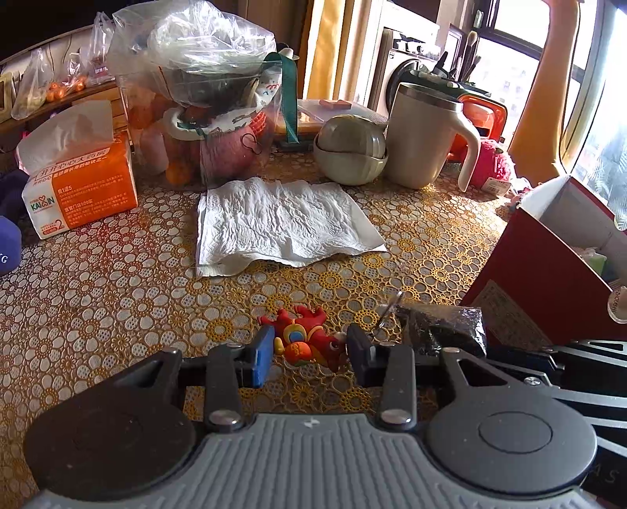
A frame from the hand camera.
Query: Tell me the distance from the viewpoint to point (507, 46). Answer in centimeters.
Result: 160.4 centimeters.
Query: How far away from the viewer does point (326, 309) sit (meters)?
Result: 0.219 meters.
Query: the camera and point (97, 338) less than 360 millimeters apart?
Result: Yes.
